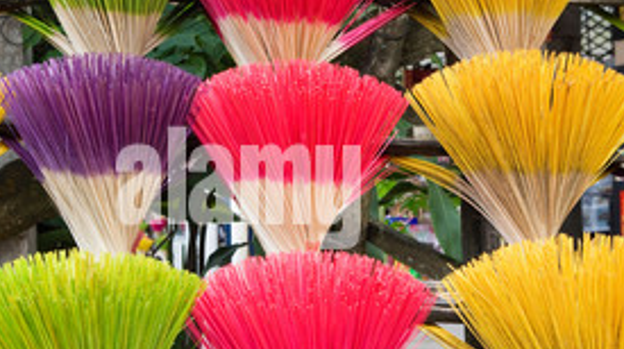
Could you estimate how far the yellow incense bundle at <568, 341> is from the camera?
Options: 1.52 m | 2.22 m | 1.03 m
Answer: 1.52 m
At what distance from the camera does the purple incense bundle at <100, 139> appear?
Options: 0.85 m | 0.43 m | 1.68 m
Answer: 1.68 m
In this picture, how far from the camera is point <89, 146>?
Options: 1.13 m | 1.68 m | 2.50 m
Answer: 1.68 m
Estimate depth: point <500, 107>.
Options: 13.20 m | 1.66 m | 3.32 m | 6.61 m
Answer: 1.66 m
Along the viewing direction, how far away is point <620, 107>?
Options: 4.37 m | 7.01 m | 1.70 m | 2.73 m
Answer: 1.70 m
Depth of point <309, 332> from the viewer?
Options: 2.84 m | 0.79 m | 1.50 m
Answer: 1.50 m
